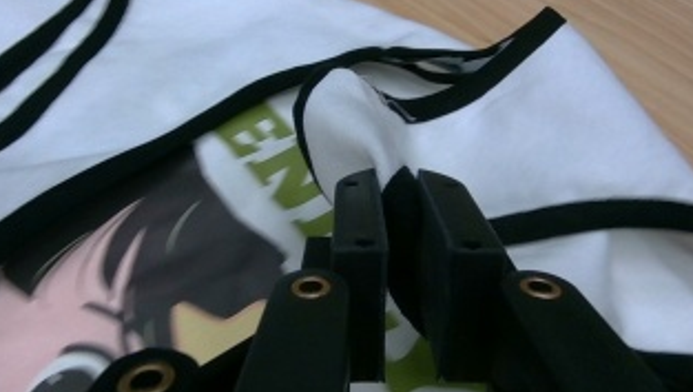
Question: Quick one: the spot at pixel x=215, y=331 or the spot at pixel x=36, y=74, which is farther out from the camera?
Answer: That's the spot at pixel x=36, y=74.

Question: How far back from the lens is the spot at pixel x=399, y=12?
Answer: About 22.0 cm.

Question: What's the distance to the spot at pixel x=147, y=215 from the camera position?
Answer: Around 14.8 cm.

Question: Compare the depth of the spot at pixel x=114, y=40 and the spot at pixel x=162, y=156; which is closer to the camera?
Answer: The spot at pixel x=162, y=156, by the look of it.

Question: Please report the distance between the lens and the spot at pixel x=353, y=98.
Answer: The camera is 11.5 cm from the spot at pixel x=353, y=98.

Question: how far is it the spot at pixel x=353, y=98 to the spot at pixel x=162, y=156
Answer: roughly 7.5 cm

Question: So how far is the spot at pixel x=399, y=12 from the spot at pixel x=36, y=74?
Answer: Approximately 15.1 cm.

